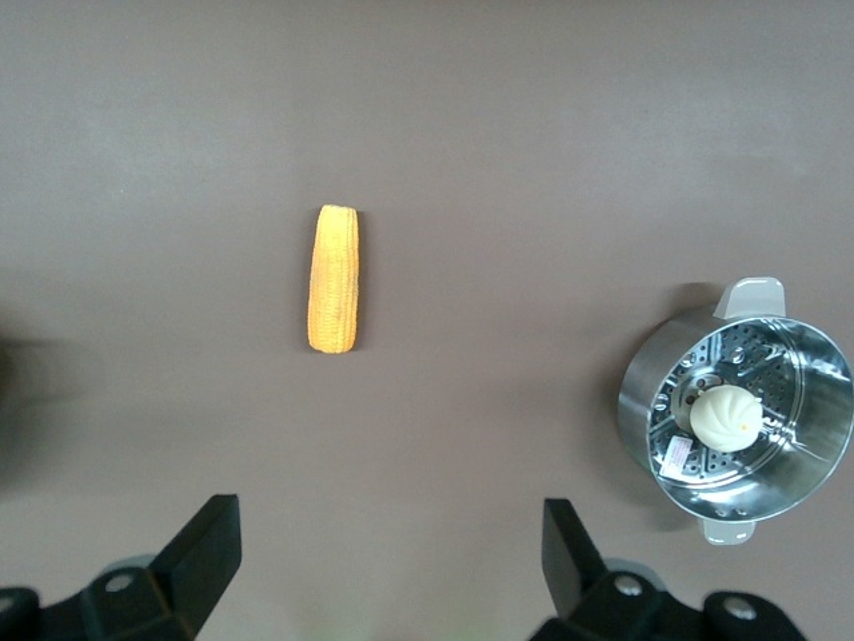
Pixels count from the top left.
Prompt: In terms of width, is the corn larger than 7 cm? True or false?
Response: False

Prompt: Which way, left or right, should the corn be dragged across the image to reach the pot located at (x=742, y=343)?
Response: Right

